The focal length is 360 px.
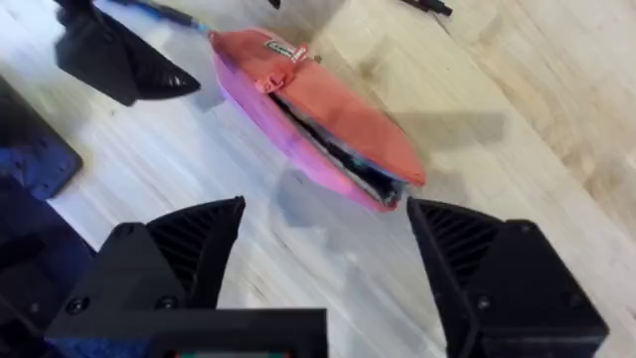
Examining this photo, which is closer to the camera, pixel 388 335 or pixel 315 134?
pixel 315 134

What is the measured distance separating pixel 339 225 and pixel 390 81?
16.1 cm

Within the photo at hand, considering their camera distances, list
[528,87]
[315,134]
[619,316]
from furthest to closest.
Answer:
[619,316] > [528,87] > [315,134]

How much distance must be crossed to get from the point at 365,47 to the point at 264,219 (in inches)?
8.30

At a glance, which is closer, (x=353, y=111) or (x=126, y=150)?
(x=353, y=111)

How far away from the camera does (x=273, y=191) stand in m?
0.40

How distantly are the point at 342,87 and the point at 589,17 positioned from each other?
245mm

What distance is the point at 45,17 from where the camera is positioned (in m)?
0.39

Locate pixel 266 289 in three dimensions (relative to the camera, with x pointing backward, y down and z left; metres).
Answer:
(-0.418, 0.133, 0.064)

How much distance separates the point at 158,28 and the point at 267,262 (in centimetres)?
27.7

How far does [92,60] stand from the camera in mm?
236

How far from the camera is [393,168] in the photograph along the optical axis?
303 millimetres

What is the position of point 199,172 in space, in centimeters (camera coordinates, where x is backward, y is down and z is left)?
(-40.1, -0.2, 13.6)

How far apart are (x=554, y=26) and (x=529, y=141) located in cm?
11.1

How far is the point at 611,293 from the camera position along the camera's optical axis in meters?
0.38

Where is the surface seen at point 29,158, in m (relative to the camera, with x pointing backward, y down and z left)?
(-0.405, -0.017, 0.327)

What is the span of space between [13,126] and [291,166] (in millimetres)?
307

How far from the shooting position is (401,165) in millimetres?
307

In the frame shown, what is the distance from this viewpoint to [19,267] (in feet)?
3.63

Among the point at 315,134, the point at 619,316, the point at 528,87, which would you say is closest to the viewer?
the point at 315,134

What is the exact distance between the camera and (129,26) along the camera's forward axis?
1.251 ft

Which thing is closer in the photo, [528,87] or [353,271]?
[528,87]

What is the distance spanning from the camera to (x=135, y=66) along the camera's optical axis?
0.850 ft
